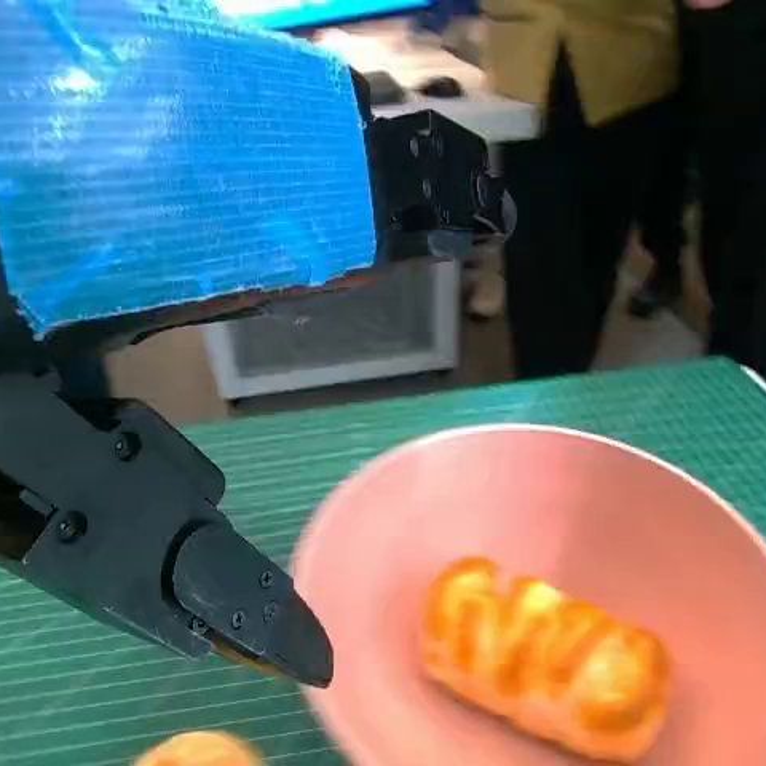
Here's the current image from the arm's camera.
I'm curious how wide the roll at pixel 544,656 is. I need it in centimetres. Return JSON. -> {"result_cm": 6.0}
Give me the range from the camera to the bowl at pixel 663,511. I need it in centimetres. Return JSON. -> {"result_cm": 29.7}
